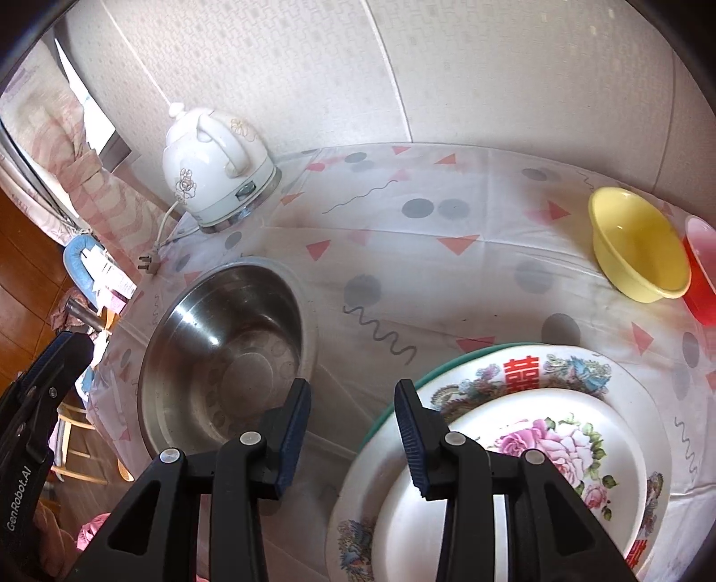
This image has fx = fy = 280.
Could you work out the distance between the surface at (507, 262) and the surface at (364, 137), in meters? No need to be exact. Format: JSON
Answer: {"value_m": 0.28}
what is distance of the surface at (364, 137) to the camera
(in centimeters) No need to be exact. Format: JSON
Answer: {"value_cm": 34}
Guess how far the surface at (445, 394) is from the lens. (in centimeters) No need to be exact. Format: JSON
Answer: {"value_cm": 13}
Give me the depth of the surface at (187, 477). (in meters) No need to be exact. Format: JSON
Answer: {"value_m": 0.06}
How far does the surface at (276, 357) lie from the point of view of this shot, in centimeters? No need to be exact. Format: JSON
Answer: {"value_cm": 21}
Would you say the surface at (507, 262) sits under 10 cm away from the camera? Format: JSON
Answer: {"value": false}
